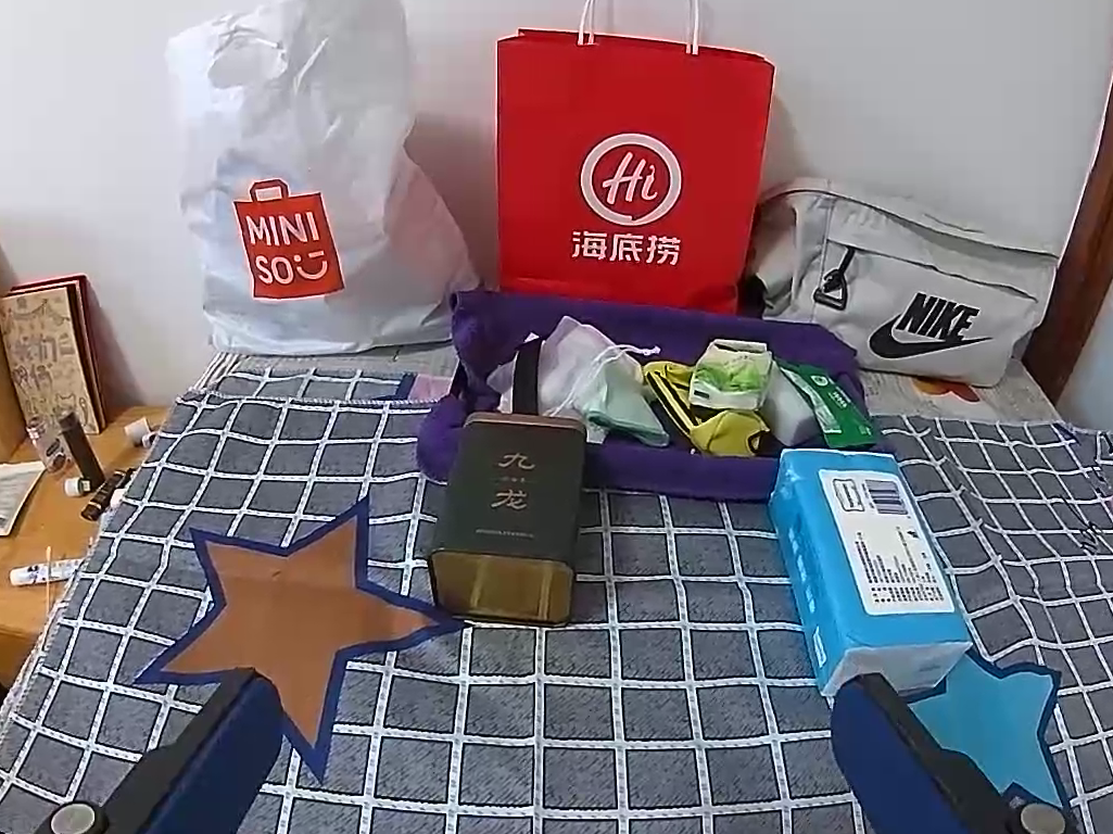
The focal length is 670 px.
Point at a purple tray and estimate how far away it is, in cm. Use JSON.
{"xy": [678, 474], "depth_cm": 45.8}
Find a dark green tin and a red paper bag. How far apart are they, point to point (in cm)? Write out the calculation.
Dark green tin: at (506, 517), depth ≈ 36.5 cm
Red paper bag: at (634, 169), depth ≈ 51.5 cm
Offset in the image plane ≈ 29.8 cm
Depth offset = 51.5 - 36.5 = 15.0 cm
Distance = √(offset in the image plane² + depth offset²) = √(29.8² + 15.0²) = 33.4 cm
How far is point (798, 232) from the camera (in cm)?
56.5
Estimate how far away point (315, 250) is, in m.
0.47
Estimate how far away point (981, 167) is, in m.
0.59
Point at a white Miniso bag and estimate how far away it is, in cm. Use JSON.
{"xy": [308, 191], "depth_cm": 43.8}
